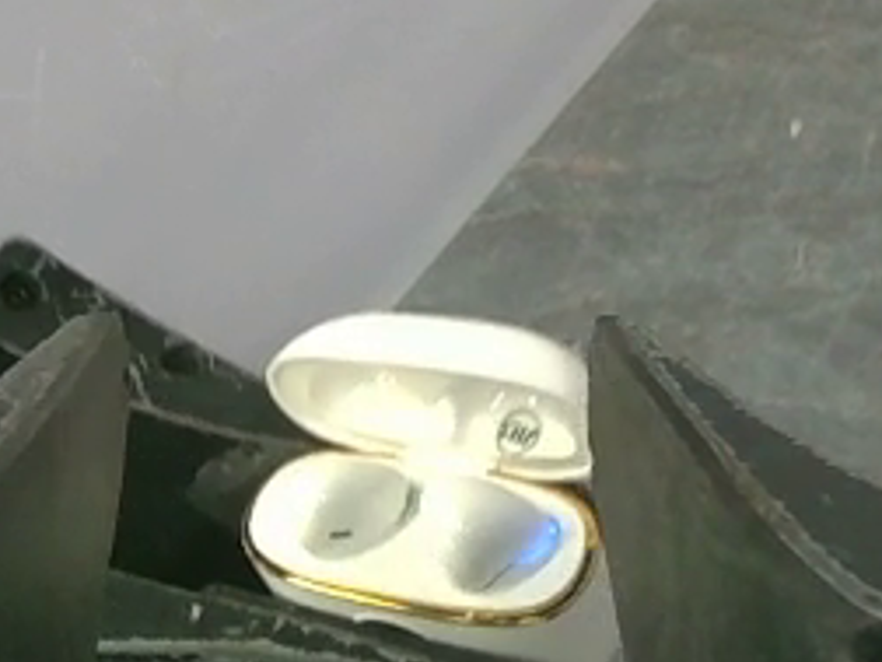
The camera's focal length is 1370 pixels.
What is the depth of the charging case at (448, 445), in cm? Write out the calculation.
Real size ≈ 4.3 cm
Endpoints: (423, 634), (466, 319)
Size in pixels = √((466 − 423)² + (634 − 319)²) = 318 px
Distance = focal length × real size / size in pixels = 1370 × 4.3 / 318 = 18.5 cm
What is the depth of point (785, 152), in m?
0.643
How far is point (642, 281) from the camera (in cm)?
63.9
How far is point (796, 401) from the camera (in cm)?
54.2
